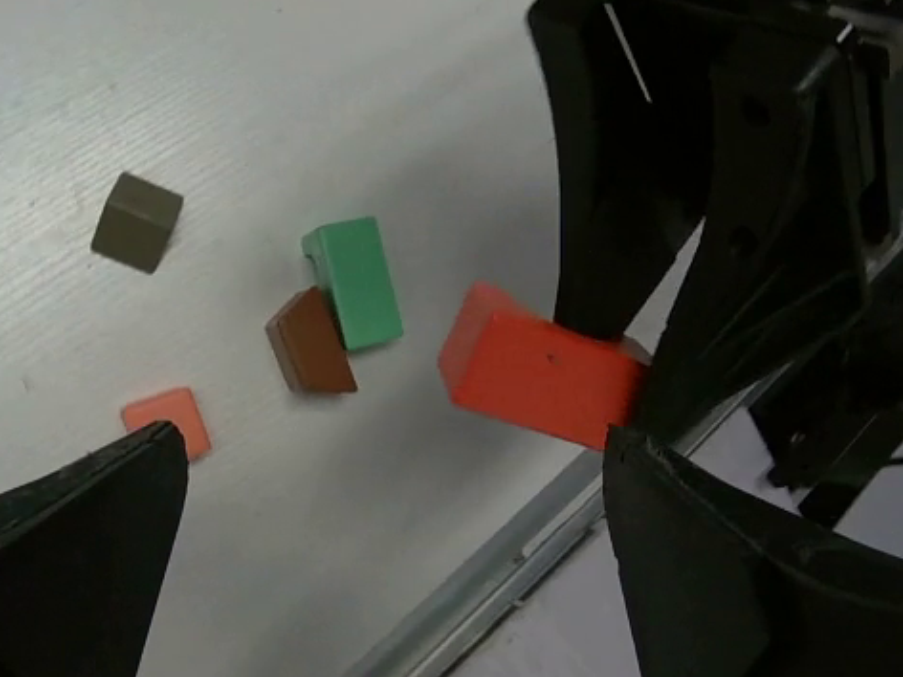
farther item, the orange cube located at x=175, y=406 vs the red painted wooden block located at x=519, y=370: the orange cube
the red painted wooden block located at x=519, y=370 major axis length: 0.055 metres
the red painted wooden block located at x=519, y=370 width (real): 0.030 metres
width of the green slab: 0.031 metres
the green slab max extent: 0.059 metres
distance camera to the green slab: 0.349 metres
